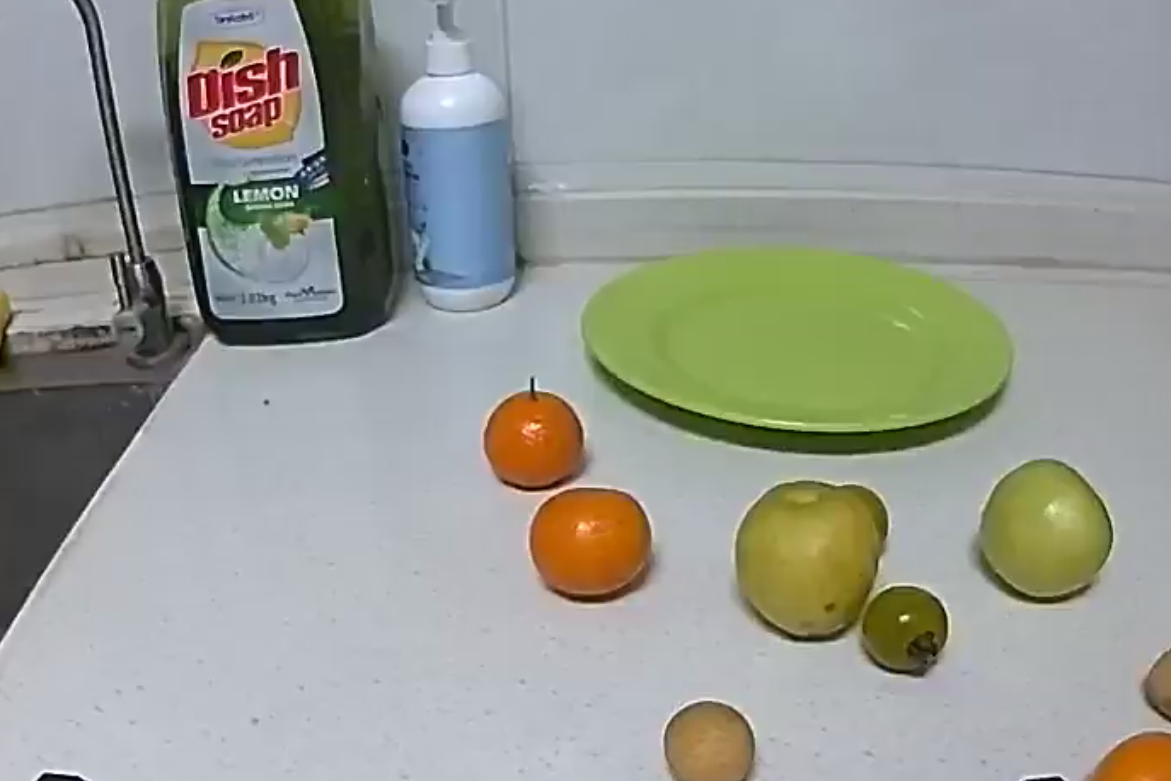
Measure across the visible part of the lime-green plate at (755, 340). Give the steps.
Real size: about 22.0 cm
Edges: (583, 328), (1011, 354)
Apparent size = sqrt((1011 - 583)^2 + (354 - 328)^2) = 429 px
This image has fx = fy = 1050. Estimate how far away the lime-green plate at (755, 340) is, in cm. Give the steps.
Distance = focal length * real size / apparent size = 1050 * 22.0 / 429 = 53.8 cm
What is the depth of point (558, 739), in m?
0.32
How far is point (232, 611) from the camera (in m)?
0.37
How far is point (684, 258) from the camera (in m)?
0.60
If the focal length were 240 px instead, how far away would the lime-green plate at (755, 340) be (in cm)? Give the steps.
Distance = focal length * real size / apparent size = 240 * 22.0 / 429 = 12.3 cm
